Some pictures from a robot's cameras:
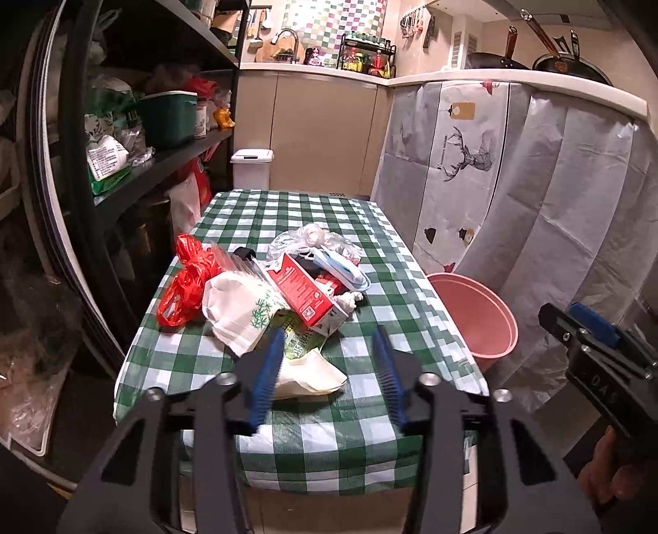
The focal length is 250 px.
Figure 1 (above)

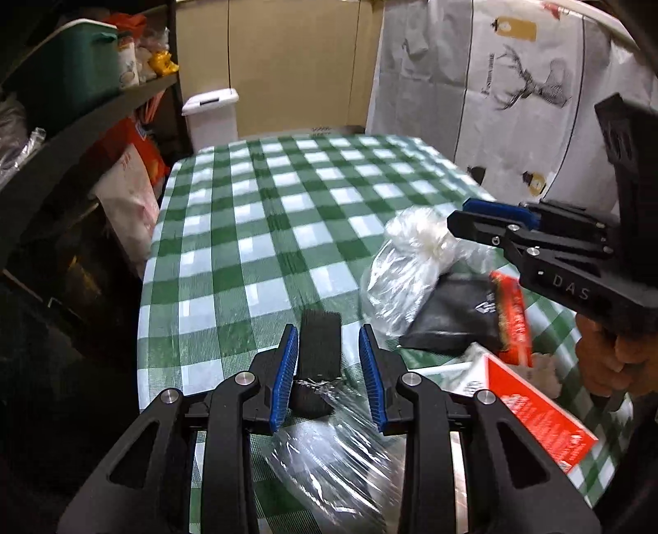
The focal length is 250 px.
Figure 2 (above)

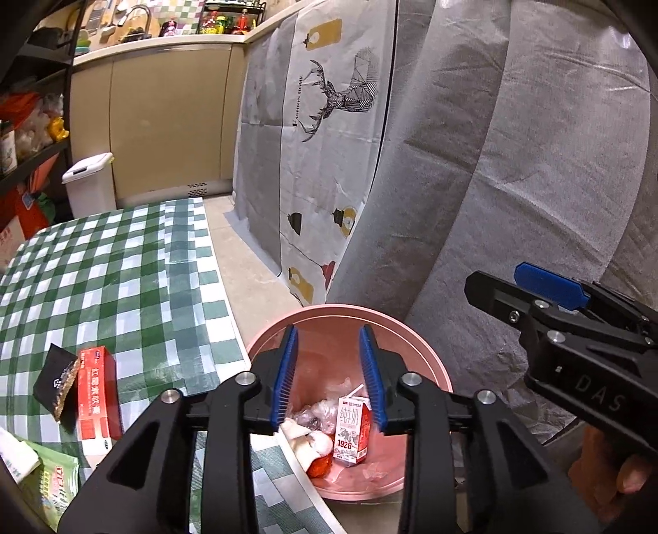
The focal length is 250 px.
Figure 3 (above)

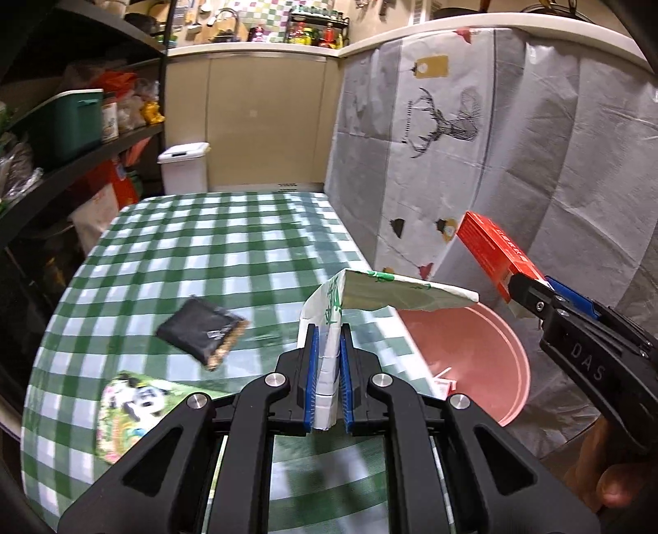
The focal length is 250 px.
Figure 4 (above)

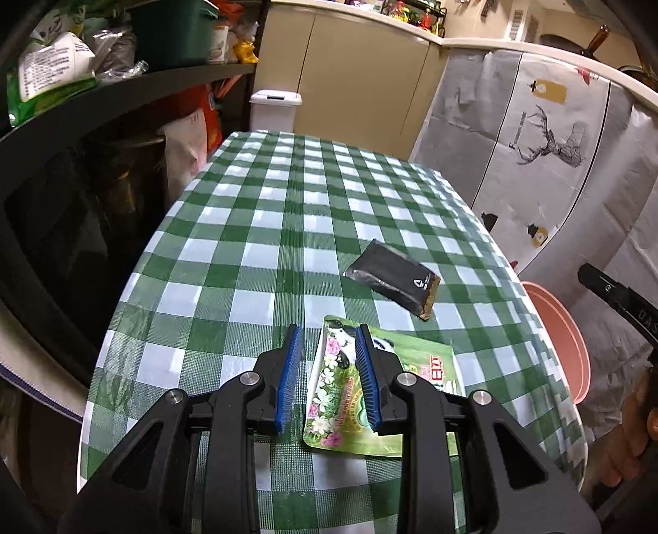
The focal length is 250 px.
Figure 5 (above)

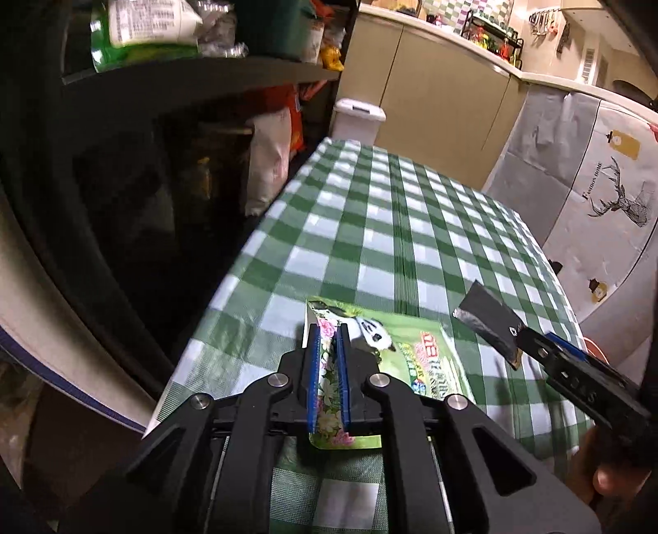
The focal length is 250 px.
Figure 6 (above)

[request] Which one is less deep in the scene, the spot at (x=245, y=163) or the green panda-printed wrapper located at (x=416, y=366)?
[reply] green panda-printed wrapper located at (x=416, y=366)
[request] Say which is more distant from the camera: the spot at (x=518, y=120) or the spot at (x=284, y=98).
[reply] spot at (x=518, y=120)
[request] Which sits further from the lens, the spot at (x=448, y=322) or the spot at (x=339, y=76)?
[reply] spot at (x=339, y=76)
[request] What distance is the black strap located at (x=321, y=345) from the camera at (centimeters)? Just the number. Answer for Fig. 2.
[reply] 13.8
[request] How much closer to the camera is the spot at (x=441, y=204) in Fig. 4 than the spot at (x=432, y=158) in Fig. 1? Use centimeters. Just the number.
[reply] 25.8
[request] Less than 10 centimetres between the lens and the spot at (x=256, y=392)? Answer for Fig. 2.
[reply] Yes.
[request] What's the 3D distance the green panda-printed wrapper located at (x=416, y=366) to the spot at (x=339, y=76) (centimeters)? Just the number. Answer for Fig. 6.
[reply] 113.3
